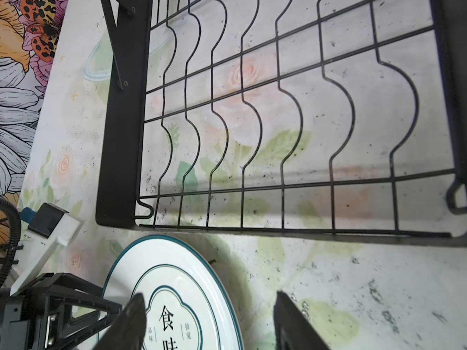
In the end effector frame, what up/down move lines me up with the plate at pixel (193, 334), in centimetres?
Moving 15.3 cm down aligns it.
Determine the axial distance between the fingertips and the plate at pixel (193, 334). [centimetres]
The plate at pixel (193, 334): 8.0 cm.
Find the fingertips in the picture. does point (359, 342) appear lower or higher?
Point (359, 342) is lower in the picture.
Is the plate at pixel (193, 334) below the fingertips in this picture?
Yes.
